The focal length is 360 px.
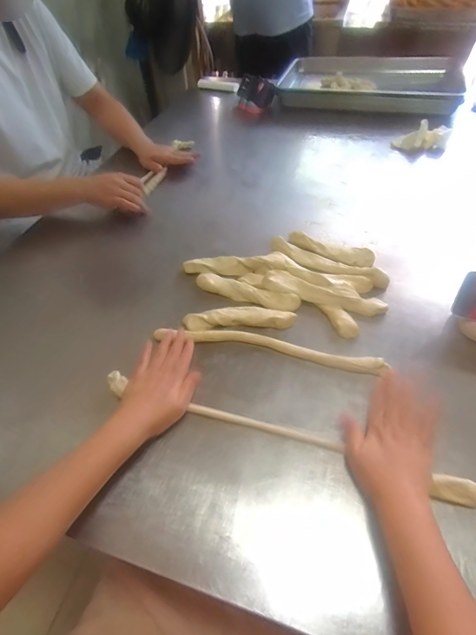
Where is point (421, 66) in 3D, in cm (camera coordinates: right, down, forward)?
(68.1, -93.2, 132.4)

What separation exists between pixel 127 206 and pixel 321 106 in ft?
2.599

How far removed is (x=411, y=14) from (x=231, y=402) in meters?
1.692

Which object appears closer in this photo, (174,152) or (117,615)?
(117,615)

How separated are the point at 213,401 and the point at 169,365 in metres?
0.085

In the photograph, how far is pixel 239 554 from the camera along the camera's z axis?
1.324 ft

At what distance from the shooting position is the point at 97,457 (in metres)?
0.413

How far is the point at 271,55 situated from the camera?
5.478 ft

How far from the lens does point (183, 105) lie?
160.7 cm

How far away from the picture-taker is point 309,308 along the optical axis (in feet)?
2.022

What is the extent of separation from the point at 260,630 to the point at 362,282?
0.546m

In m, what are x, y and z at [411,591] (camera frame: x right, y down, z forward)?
(0.163, 0.258, 0.335)

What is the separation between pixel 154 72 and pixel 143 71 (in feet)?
0.152

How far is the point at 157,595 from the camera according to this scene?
1.792ft

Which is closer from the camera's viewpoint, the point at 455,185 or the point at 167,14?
the point at 455,185

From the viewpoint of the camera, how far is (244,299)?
63.9 centimetres

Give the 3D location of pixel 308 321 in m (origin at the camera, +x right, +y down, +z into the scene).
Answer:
(0.120, 0.007, 0.611)

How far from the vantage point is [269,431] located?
0.483 metres

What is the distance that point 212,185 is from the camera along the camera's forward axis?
2.937 ft

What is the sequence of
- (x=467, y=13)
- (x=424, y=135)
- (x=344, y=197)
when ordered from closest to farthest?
(x=344, y=197)
(x=424, y=135)
(x=467, y=13)

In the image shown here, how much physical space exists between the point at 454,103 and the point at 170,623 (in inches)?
57.66

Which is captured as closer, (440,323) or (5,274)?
(440,323)

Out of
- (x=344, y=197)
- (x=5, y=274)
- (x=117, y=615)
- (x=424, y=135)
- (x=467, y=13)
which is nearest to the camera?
(x=117, y=615)
